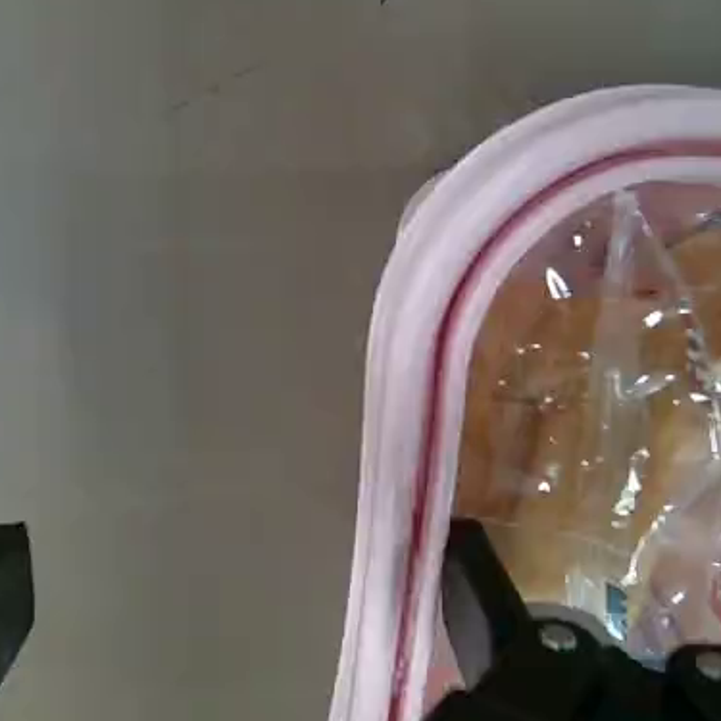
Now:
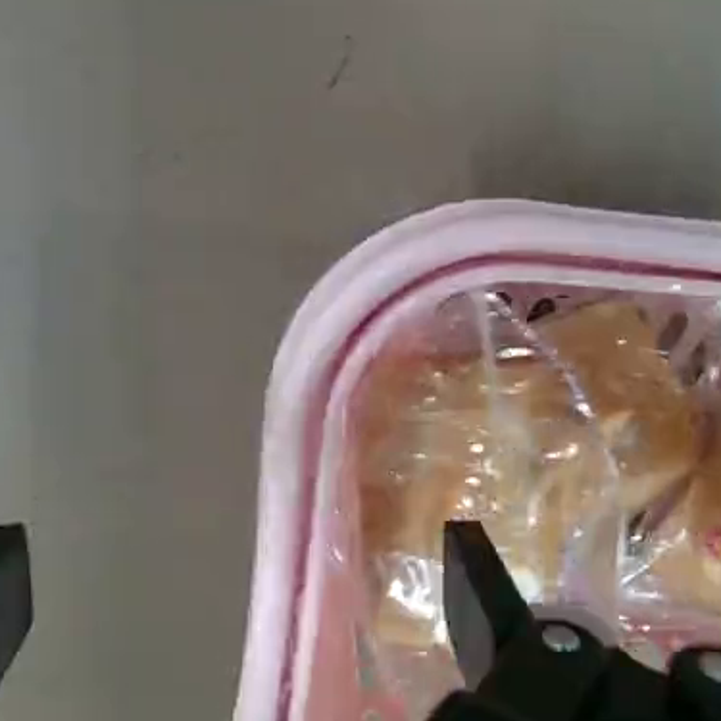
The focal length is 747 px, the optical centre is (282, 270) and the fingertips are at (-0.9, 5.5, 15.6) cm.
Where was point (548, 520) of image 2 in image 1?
[654, 482]
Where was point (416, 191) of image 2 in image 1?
[475, 119]
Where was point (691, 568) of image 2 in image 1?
out of view
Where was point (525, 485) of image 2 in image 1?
[635, 442]
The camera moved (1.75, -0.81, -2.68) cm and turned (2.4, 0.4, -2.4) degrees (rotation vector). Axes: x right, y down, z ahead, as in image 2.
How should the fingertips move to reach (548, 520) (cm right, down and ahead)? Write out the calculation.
In image 1: (654, 482)
Lens distortion: small
Without the rotation = (654, 482) rotated by (-2.4, -0.4, 2.4) degrees = (642, 531)
Disparity in x = 642 − 548 = 94 px
Pixels from centre = 642 − 282 = 360 px
Depth = (focal length × move right − pixels from centre × move ahead) / disparity = (747 × 1.75 − 360 × (-2.68)) / 94 = (1307.25 − (-964.8)) / 94 = 2272.05 / 94 = 24.2 cm
Right of the camera = (x − centre x) × depth / focal length = (548 − 282) × 24.2 / 747 = 8.6 cm
Down from the camera = (y − centre y) × depth / focal length = (520 − 270) × 24.2 / 747 = 8.1 cm
Offset = (right, down, depth) − fingertips = (8.6, 8.1, 24.2) − (-0.9, 5.5, 15.6) = (9.5, 2.6, 8.6) cm
Would the fingertips close on that exact spot? no
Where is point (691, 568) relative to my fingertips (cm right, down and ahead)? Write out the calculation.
In image 1: out of view, so can't triangulate
Depth by eye ≈ 23.7 cm
Right of the camera ≈ 13.1 cm
Down from the camera ≈ 9.6 cm
Offset = (right, down, depth) − fingertips = (13.1, 9.6, 23.7) − (-0.9, 5.5, 15.6) = (14.0, 4.1, 8.1) cm
Would the fingertips close on that exact spot? no
